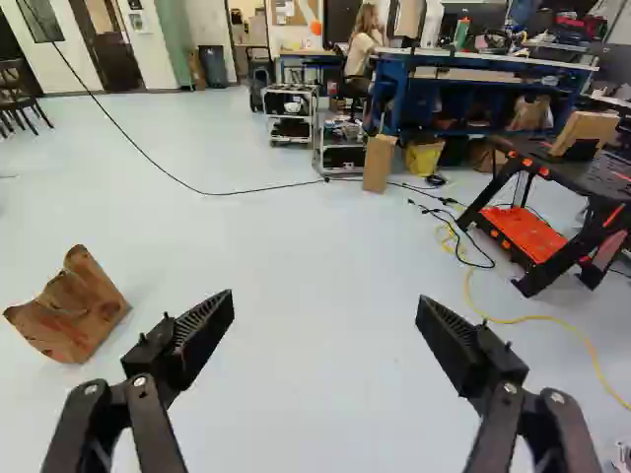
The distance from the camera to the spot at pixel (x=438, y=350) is 0.149 m.
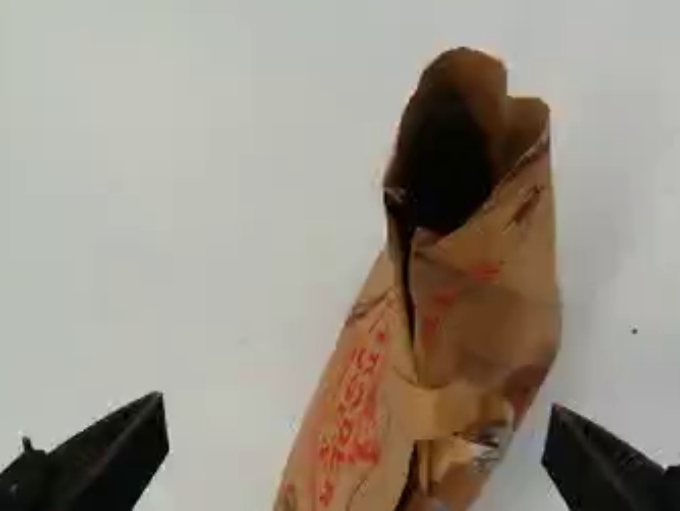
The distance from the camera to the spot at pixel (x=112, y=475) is 0.141 m.
